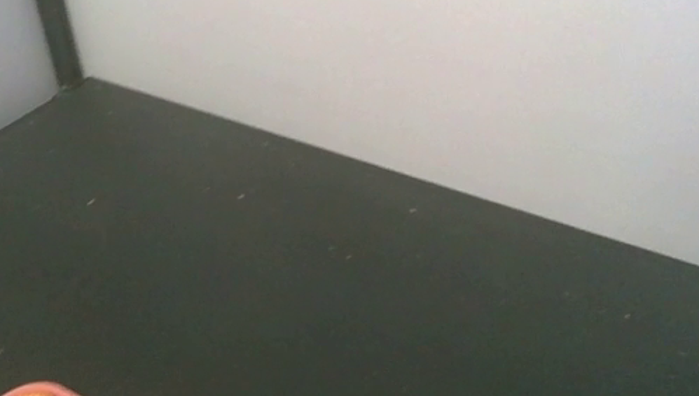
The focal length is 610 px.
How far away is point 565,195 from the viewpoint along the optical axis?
605 mm

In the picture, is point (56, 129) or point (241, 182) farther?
point (56, 129)

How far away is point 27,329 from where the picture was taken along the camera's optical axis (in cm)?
47.5

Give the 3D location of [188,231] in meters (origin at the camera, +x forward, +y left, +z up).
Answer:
(0.572, 0.155, -0.032)

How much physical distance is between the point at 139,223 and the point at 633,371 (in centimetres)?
44.3

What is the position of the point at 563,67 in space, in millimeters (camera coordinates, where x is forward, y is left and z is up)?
(534, -183, 112)

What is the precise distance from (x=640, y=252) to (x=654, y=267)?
0.075 ft

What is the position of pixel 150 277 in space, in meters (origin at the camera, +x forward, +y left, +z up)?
(0.525, 0.176, -0.070)

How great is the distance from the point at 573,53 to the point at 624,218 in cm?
17.1

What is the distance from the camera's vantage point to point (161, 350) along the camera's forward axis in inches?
18.38

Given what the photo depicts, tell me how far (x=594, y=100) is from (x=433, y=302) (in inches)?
8.81

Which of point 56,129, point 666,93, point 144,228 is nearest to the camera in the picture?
point 666,93

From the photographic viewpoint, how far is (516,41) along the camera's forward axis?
0.54 m

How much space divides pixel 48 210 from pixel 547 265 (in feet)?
1.58

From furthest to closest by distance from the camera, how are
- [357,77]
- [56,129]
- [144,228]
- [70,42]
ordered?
[70,42] → [56,129] → [357,77] → [144,228]

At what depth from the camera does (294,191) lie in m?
0.63

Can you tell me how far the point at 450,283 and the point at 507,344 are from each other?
0.237ft

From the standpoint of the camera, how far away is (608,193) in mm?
584

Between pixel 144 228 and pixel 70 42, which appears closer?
pixel 144 228

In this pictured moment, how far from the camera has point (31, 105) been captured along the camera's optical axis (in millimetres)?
801

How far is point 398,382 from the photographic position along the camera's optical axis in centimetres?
45.7

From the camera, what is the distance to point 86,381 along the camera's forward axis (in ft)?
1.45
